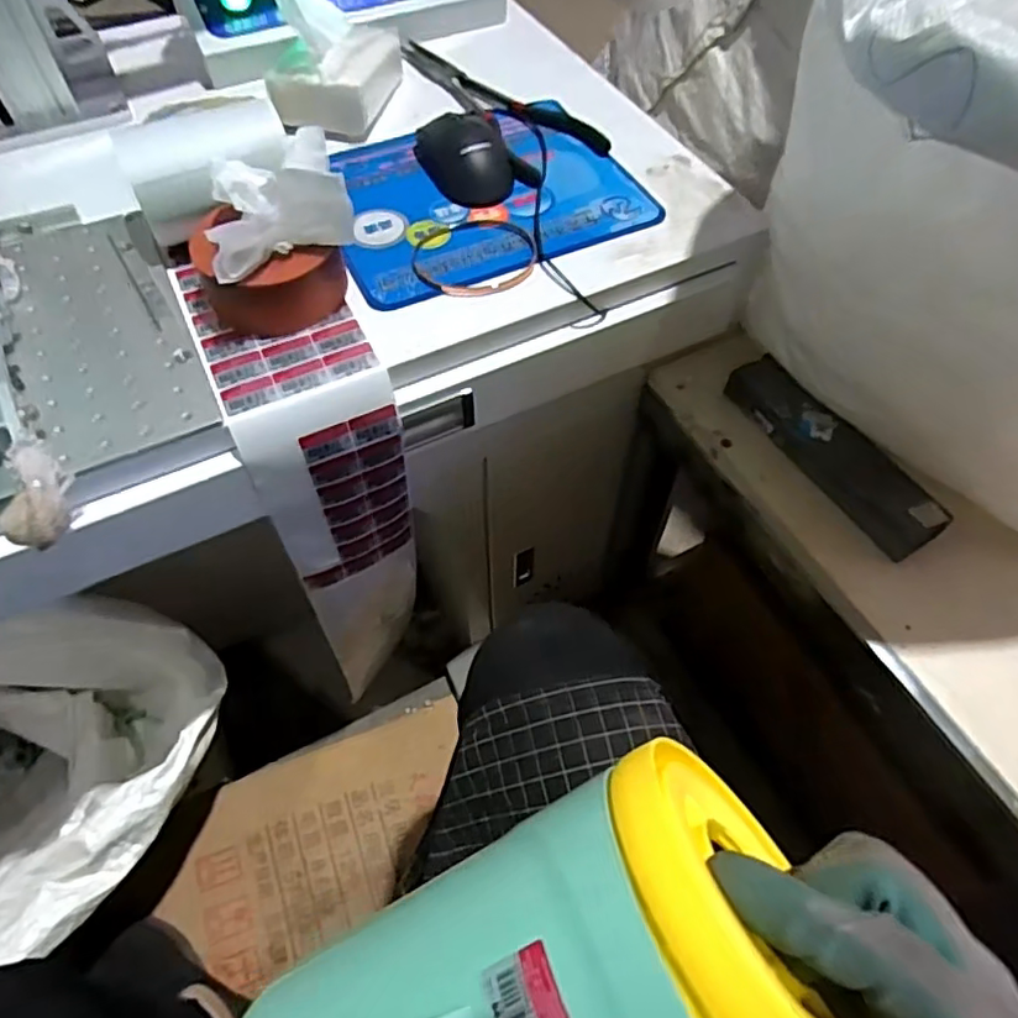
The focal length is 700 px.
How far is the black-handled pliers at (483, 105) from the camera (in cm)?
66.6
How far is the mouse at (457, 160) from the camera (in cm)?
59.6
